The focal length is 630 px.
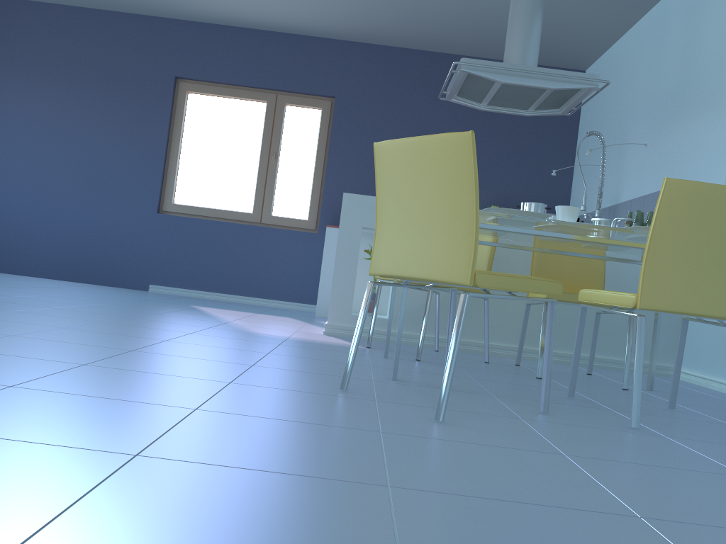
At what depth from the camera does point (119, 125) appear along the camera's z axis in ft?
18.8

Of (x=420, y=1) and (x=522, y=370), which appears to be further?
(x=420, y=1)

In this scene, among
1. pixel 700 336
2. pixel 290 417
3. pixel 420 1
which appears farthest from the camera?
pixel 420 1

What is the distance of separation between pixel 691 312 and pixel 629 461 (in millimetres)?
627

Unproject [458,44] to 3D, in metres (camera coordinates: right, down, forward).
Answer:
(0.84, -2.00, 5.53)

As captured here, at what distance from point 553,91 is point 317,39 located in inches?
109

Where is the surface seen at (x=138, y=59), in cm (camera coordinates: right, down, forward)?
(-205, -194, 573)

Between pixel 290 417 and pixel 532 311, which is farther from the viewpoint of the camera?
pixel 532 311

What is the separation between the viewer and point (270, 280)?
224 inches

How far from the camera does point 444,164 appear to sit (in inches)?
61.2

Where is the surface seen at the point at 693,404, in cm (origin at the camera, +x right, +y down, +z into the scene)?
(128, 51, 244)

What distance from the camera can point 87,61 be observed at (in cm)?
573

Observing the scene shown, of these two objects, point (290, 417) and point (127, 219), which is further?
point (127, 219)

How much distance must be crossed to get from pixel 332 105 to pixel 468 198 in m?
4.51

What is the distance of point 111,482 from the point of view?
83cm

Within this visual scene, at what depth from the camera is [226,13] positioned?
18.0 ft

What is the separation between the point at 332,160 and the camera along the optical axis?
572 centimetres

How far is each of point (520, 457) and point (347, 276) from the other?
2318mm

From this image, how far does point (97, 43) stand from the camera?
226 inches

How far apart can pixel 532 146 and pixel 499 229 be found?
12.9 ft

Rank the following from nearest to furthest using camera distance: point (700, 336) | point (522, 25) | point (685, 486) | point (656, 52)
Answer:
point (685, 486), point (700, 336), point (522, 25), point (656, 52)

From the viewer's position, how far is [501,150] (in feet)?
18.8

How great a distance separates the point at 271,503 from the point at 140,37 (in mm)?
5803
